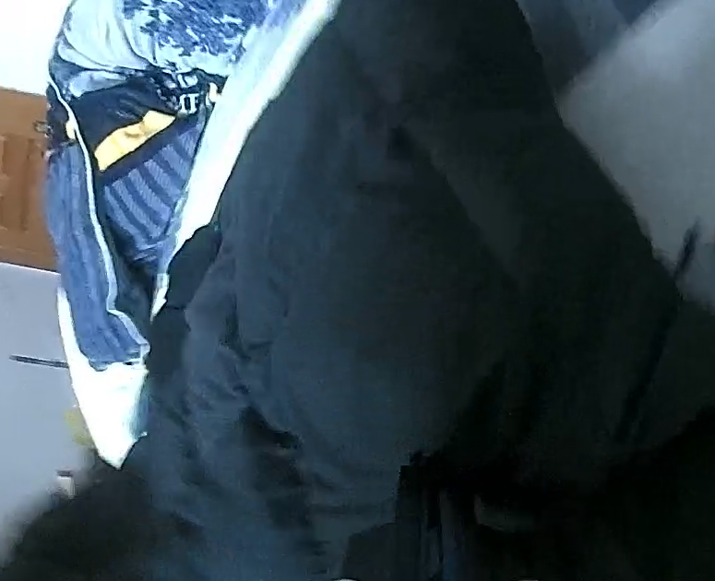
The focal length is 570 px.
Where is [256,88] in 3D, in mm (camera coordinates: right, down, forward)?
(-110, -213, 562)

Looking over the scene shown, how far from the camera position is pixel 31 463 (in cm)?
192.6

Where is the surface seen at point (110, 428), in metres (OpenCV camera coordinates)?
(-0.548, 0.289, 1.128)

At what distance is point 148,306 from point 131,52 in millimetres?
415

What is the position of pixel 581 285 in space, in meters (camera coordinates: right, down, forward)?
(0.046, -0.001, 0.110)

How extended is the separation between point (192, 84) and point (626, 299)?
80.5 centimetres

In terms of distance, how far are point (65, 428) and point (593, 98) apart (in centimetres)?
241.1

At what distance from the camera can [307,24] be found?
45.8 centimetres

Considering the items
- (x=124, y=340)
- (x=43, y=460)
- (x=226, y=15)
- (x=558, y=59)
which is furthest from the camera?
(x=43, y=460)

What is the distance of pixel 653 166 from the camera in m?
0.14

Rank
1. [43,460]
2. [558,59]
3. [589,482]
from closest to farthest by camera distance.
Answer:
[589,482] → [558,59] → [43,460]

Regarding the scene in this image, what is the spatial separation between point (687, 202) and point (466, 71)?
72 mm

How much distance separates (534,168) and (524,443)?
64 millimetres

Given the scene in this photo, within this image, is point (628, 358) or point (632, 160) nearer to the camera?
point (628, 358)

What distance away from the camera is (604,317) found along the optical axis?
10.7 centimetres

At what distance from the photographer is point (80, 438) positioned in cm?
178.0

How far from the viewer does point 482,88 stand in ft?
0.48

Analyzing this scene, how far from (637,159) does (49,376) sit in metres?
2.55

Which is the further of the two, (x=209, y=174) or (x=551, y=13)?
(x=209, y=174)

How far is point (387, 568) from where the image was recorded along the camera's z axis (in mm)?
80

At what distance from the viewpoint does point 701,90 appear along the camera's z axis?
0.414ft

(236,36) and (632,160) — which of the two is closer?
(632,160)

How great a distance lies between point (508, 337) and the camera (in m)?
0.12
